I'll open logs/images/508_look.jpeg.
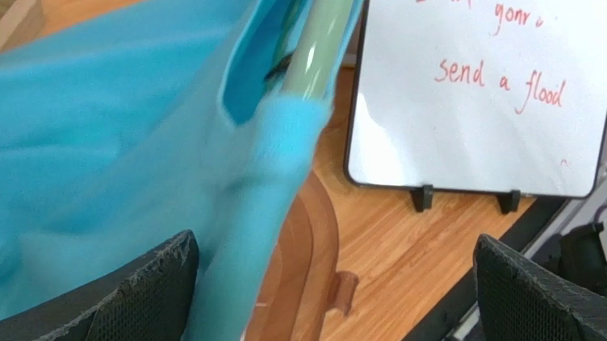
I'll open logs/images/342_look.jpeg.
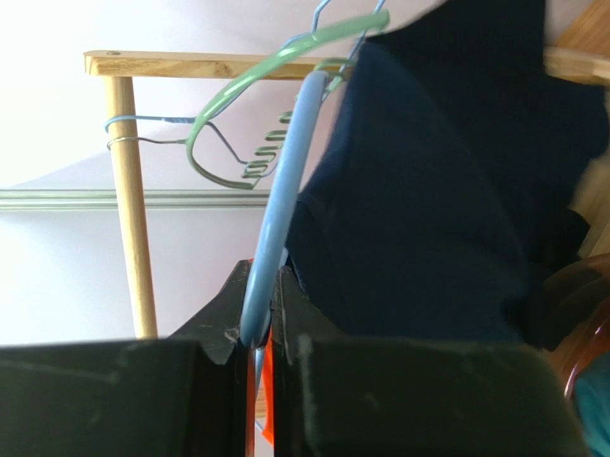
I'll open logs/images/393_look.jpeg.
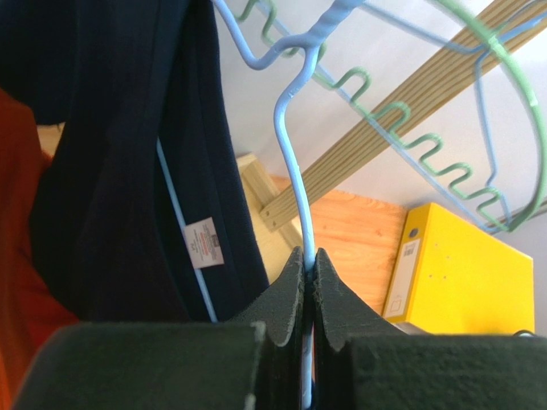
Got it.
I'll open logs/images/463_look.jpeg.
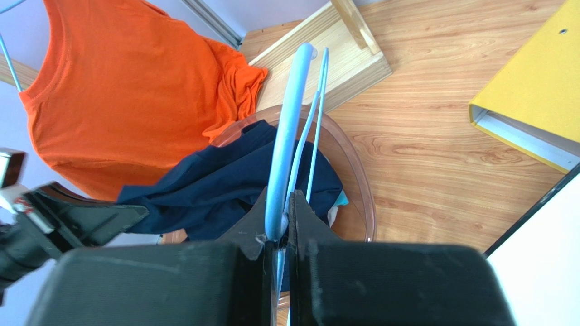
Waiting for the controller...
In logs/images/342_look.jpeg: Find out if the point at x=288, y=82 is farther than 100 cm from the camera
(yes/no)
no
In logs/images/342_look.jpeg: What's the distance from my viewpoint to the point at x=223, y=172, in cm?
83.0 cm
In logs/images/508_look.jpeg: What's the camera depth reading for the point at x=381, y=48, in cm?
60.0 cm
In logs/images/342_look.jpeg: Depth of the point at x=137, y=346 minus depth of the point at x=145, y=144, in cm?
-69.2 cm
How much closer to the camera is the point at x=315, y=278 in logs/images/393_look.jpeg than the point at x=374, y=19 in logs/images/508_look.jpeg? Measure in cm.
48.0 cm
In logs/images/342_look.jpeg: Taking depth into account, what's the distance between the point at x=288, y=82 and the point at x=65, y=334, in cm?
60.0 cm
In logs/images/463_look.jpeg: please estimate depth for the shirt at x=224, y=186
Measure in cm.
40.6 cm
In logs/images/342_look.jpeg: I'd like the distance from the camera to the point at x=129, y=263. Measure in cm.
47.2 cm
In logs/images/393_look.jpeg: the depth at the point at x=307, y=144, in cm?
67.3 cm
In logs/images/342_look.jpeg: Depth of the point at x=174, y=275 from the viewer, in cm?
81.3 cm
